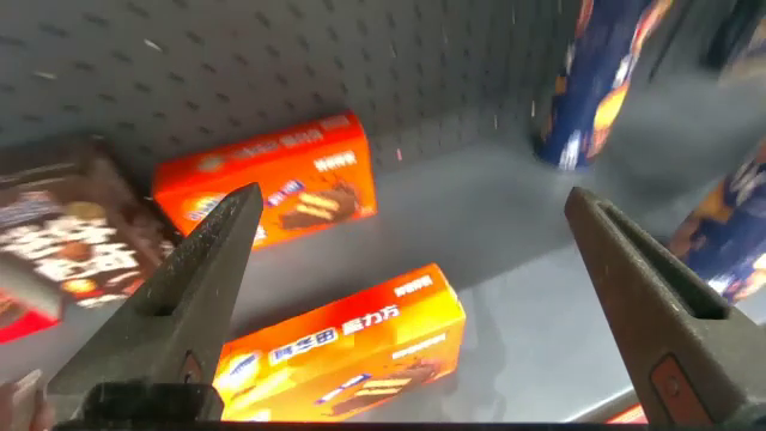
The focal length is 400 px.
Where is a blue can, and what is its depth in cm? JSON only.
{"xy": [615, 23], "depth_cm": 29.6}
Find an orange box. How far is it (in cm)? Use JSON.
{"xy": [306, 163], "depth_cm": 32.6}
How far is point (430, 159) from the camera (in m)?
0.45
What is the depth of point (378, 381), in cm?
24.9
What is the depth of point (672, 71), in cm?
53.4
